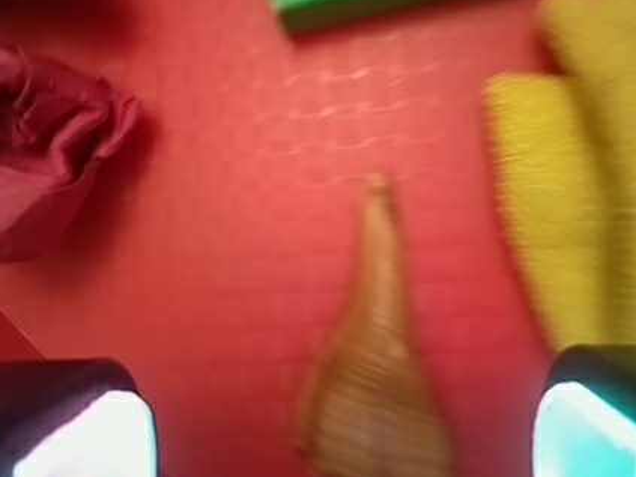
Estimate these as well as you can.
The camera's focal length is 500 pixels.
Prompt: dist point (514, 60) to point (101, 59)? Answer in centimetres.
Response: roughly 12.3 centimetres

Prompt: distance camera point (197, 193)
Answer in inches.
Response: It's about 5.7 inches away.

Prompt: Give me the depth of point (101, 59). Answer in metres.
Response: 0.149 metres from the camera.

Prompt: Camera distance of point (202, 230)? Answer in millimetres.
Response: I'd say 145 millimetres.

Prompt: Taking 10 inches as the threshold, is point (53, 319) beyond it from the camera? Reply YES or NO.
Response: NO

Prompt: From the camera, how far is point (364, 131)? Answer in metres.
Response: It's roughly 0.141 metres from the lens.

